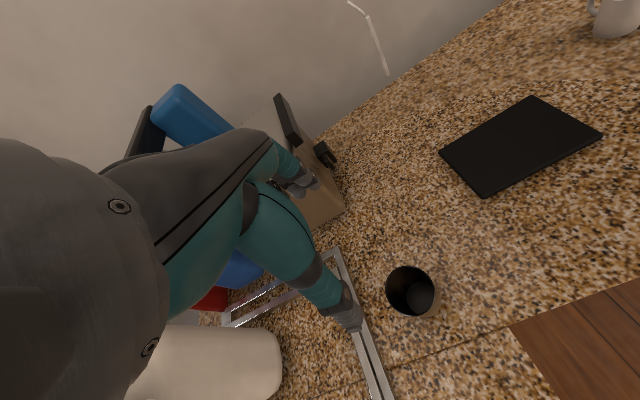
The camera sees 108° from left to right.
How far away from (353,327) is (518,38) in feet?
2.725

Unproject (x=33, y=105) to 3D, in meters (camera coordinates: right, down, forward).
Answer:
(-0.934, -0.308, 0.765)

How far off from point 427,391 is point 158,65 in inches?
43.96

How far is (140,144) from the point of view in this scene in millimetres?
523

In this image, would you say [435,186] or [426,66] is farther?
[426,66]

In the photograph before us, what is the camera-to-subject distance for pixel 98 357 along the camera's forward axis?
0.119ft

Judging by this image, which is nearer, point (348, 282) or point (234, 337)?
point (234, 337)

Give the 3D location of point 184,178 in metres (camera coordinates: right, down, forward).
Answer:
(-0.038, -0.006, 0.065)

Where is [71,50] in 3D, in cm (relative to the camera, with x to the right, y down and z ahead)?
(-73.4, -44.2, 69.3)

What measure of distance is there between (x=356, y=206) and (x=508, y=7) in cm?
70.7

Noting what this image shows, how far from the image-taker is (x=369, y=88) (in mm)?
1045

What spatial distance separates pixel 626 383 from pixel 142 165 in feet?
5.059

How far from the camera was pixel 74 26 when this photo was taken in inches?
25.94

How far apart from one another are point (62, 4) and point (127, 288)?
40.31 inches

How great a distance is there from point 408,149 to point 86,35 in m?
0.974

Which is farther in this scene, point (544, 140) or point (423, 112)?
point (423, 112)

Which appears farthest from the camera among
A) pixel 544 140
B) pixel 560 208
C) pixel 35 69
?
pixel 35 69

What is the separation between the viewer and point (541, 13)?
1.961ft

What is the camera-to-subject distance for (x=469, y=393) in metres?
0.370

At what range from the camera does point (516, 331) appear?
1.045 metres

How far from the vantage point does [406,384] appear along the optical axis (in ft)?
1.360

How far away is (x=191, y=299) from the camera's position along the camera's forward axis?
6.3 centimetres

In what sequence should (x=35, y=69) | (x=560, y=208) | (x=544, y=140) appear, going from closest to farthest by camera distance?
(x=560, y=208) → (x=544, y=140) → (x=35, y=69)
